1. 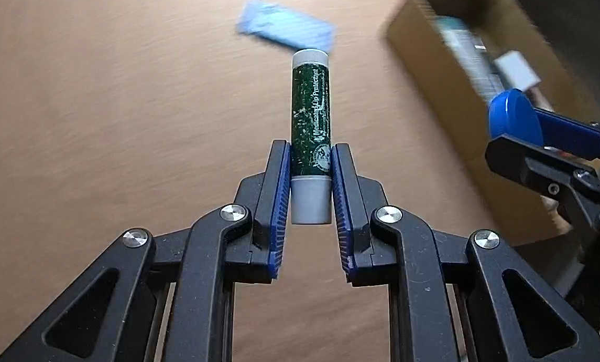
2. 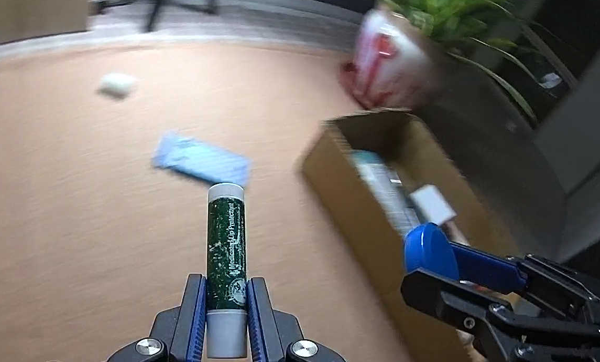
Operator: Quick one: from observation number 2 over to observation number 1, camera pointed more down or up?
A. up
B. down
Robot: B. down
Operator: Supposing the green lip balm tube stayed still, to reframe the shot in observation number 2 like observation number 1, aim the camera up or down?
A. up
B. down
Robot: B. down
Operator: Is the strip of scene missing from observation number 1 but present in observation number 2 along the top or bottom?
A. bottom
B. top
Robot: B. top
